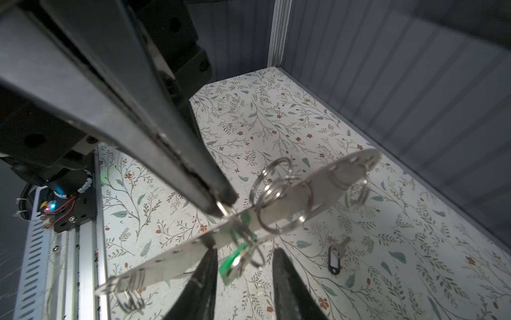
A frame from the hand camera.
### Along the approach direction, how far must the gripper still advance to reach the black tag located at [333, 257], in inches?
6.5

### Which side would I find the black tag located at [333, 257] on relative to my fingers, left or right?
right

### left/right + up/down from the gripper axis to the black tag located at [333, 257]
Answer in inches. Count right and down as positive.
[6.8, 9.3]

